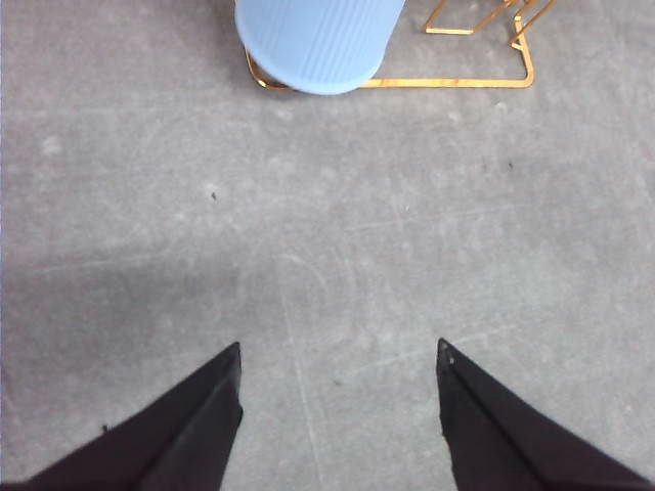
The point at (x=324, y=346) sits two hundred fifty-eight millimetres from the camera.
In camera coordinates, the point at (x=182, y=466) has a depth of eighty-six millimetres.
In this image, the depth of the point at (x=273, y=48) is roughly two hundred thirty-three millimetres.
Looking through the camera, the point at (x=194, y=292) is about two hundred thirty-nine millimetres away.
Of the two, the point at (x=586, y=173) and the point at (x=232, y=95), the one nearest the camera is the point at (x=232, y=95).
